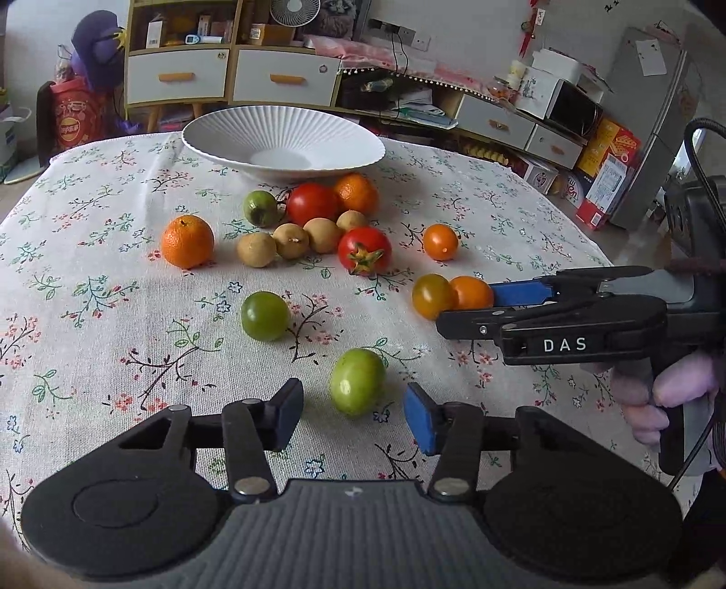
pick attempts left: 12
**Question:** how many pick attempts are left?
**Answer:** 12 attempts

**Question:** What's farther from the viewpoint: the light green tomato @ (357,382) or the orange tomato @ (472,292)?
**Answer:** The orange tomato

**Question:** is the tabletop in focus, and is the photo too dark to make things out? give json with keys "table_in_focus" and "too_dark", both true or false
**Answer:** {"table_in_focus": true, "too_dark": false}

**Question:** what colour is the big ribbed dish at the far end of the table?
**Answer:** the ribbed dish is white.

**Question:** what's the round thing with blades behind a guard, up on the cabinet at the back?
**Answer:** a small fan

